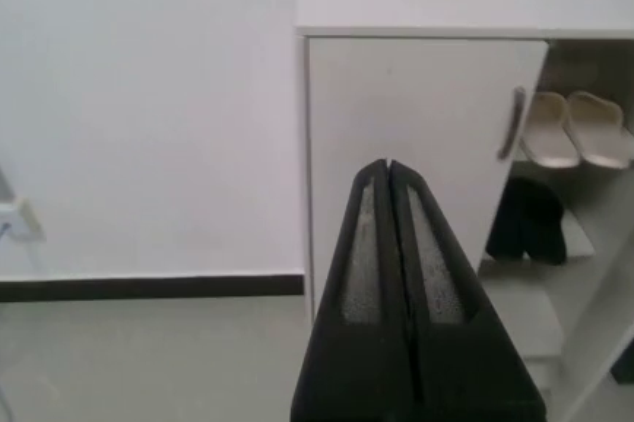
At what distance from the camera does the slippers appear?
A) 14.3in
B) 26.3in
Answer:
B
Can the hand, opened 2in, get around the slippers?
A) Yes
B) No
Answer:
B
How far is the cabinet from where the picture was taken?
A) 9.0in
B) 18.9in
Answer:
B
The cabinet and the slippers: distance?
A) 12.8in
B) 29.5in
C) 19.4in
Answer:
A
